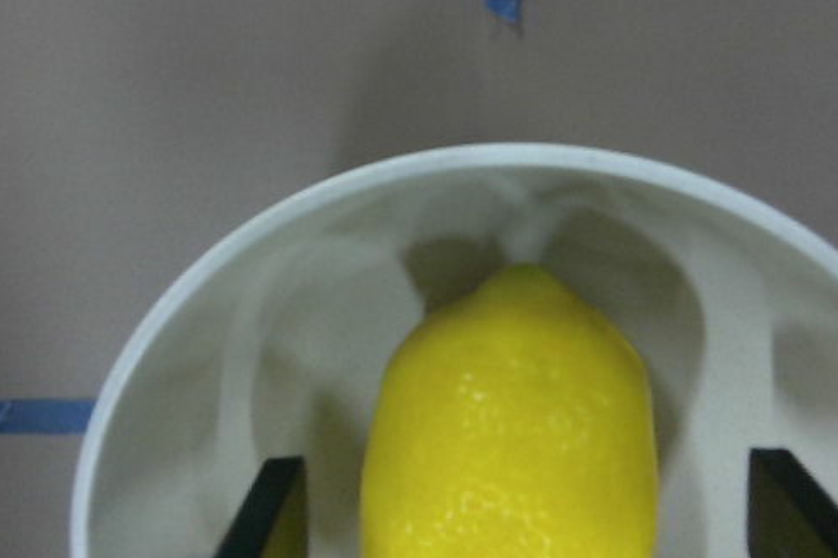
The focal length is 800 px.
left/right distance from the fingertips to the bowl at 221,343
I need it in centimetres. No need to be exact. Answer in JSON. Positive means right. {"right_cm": -6}
